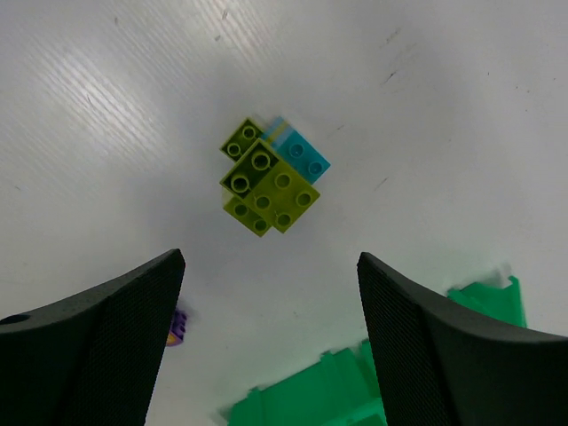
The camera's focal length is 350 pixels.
- To get to the green tray seen at x=488, y=297, must the cyan brick seen at x=306, y=160 move right or left in the picture?
a. right
b. left
- a
- The green tray seen at x=488, y=297 remains still. In the picture, must the cyan brick seen at x=306, y=160 travel down or up to get to it?
a. down
b. up
- a
- In camera depth, does carrying the cyan brick seen at x=306, y=160 to the green tray seen at x=488, y=297 take it farther from the lens or closer to the lens?
a. farther
b. closer
- a
